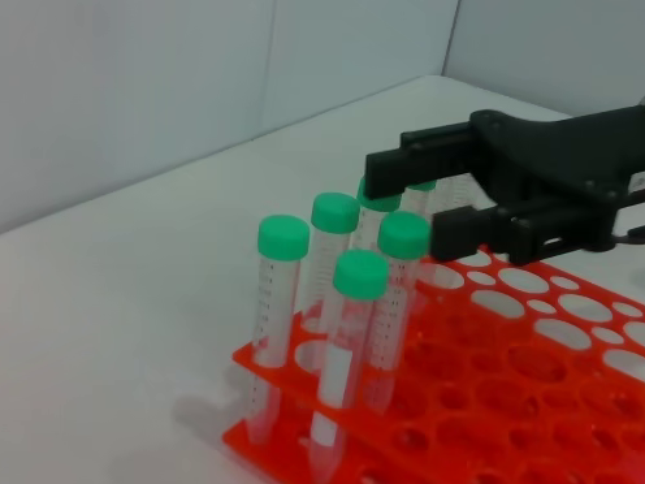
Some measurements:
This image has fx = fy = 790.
Between the spot at pixel (89, 227) and the rack @ (550, 431), the one lying at greater depth is the spot at pixel (89, 227).
Looking through the camera, the spot at pixel (255, 148) is about 68.7 centimeters away.
Seen from the camera, the tube @ (403, 233) lies at a depth of 31.8 centimeters.
